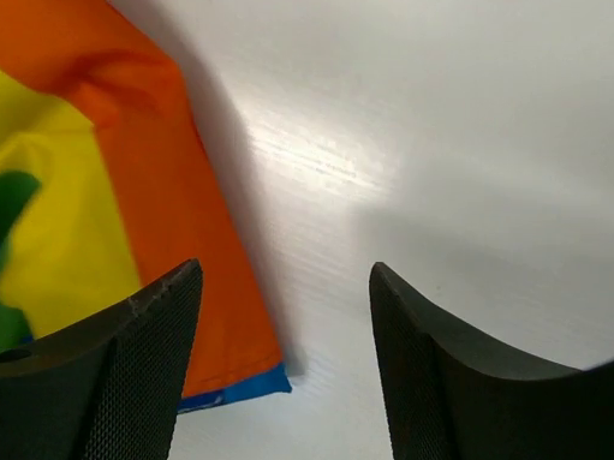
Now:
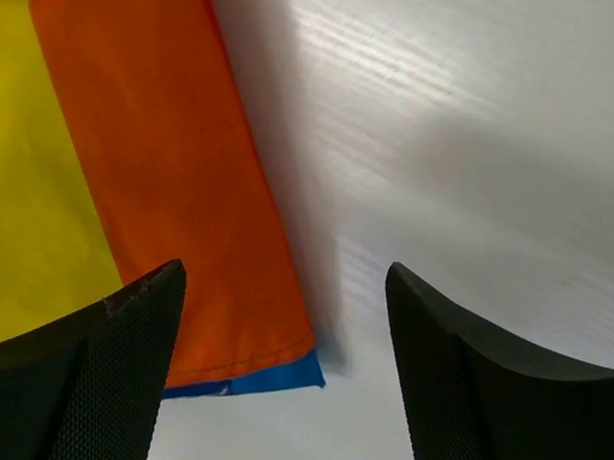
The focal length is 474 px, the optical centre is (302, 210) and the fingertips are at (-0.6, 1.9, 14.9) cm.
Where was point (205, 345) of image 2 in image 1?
[205, 360]
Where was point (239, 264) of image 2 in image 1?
[225, 300]
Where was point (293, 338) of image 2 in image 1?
[267, 351]
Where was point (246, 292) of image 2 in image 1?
[230, 319]
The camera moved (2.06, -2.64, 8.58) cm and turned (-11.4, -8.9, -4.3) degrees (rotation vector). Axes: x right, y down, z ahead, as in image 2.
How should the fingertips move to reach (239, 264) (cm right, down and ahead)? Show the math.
In image 1: (225, 300)
Lens distortion: small
Without the rotation = (225, 300) rotated by (11.4, 8.9, 4.3) degrees = (297, 201)
Shift in y = 201 - 264 = -63 px
Pixels from centre = 201 - 210 = -9 px
Depth = (focal length · move down - pixels from centre · move ahead) / shift = (474 · (-2.64) - (-9) · 8.58) / (-63) = (-1251.36 - (-77.22)) / (-63) = -1174.14 / (-63) = 18.6 cm
Right of the camera = (x - centre x) · depth / focal length = (239 - 302) · 18.6 / 474 = -2.5 cm
Down from the camera = (y - centre y) · depth / focal length = (264 - 210) · 18.6 / 474 = 2.1 cm
From the fingertips = (right, down, depth) - fingertips = (-2.5, 2.1, 18.6) - (-0.6, 1.9, 14.9) = (-1.9, 0.2, 3.7) cm
Would closing now pinch that exact spot? no
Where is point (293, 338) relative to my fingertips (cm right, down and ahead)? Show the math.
In image 1: (267, 351)
Lens distortion: small
Without the rotation = (267, 351) rotated by (11.4, 8.9, 4.3) degrees = (334, 253)
Shift in y = 253 - 338 = -85 px
Pixels from centre = 253 - 210 = 43 px
Depth = (focal length · move down - pixels from centre · move ahead) / shift = (474 · (-2.64) - 43 · 8.58) / (-85) = (-1251.36 - 368.94) / (-85) = -1620.3 / (-85) = 19.1 cm
Right of the camera = (x - centre x) · depth / focal length = (293 - 302) · 19.1 / 474 = -0.4 cm
Down from the camera = (y - centre y) · depth / focal length = (338 - 210) · 19.1 / 474 = 5.2 cm
From the fingertips = (right, down, depth) - fingertips = (-0.4, 5.2, 19.1) - (-0.6, 1.9, 14.9) = (0.2, 3.3, 4.2) cm
Would closing now pinch that exact spot? no
